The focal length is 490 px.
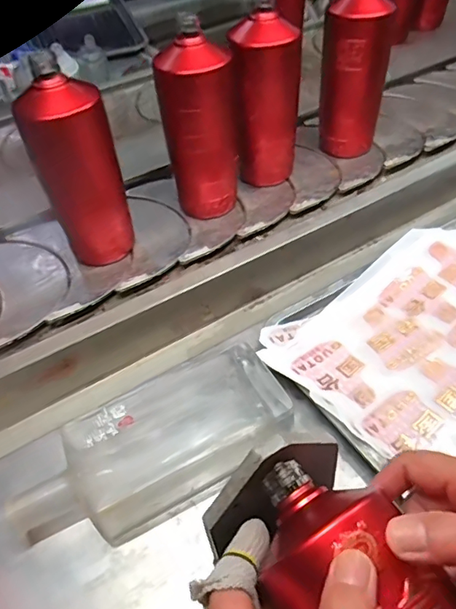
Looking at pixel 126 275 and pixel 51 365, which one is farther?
pixel 126 275

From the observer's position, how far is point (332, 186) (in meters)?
0.637

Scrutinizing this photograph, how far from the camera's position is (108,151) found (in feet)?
1.657

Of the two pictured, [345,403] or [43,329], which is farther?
[43,329]

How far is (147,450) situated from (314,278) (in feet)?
1.045

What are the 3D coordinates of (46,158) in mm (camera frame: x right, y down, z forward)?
(-175, -141, 474)

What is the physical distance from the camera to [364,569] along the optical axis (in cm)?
20.9

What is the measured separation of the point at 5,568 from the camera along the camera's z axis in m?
0.374

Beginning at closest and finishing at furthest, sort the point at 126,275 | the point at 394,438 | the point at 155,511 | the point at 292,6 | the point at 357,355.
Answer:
the point at 155,511 < the point at 394,438 < the point at 357,355 < the point at 126,275 < the point at 292,6

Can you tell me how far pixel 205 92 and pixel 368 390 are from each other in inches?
13.44

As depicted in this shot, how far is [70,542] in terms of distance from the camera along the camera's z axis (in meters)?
0.383

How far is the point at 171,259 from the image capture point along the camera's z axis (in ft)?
1.824

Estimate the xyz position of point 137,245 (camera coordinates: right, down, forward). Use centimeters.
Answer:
(-10.9, -7.0, 59.2)

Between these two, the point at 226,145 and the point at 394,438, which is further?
the point at 226,145

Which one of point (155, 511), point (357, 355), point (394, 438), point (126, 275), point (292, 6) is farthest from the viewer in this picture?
point (292, 6)

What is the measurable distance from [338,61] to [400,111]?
21.0cm

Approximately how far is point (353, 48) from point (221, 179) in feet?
0.732

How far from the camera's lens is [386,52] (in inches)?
24.01

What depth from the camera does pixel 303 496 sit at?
0.272 m

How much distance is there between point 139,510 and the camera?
0.366m

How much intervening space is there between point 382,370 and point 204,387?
6.69 inches

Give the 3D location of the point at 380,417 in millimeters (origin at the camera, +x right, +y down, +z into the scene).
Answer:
(131, 97, 423)

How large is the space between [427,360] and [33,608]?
386 mm
